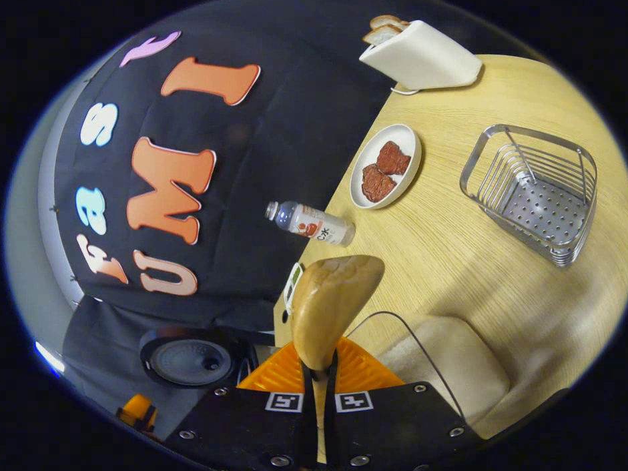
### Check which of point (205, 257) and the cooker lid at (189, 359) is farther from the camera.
point (205, 257)

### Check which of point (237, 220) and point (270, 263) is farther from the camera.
point (270, 263)

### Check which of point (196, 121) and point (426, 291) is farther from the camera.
point (196, 121)

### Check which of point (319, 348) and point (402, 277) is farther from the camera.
point (402, 277)

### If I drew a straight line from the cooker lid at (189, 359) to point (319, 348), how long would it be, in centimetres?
approx. 42.1 centimeters

